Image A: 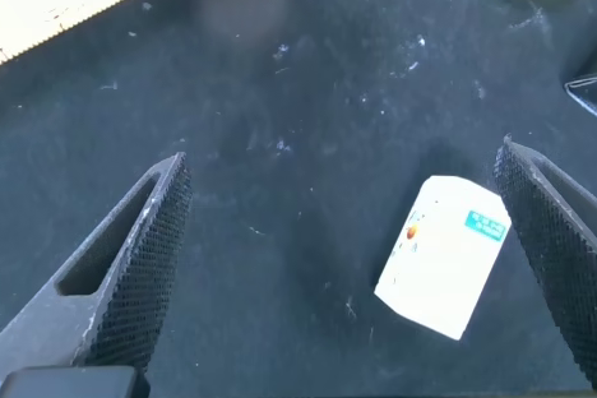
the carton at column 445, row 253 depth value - 8.5 inches
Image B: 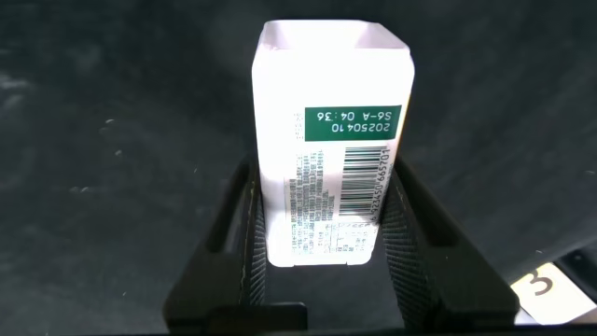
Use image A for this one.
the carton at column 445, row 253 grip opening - 2.0 inches
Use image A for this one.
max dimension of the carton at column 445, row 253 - 3.1 inches
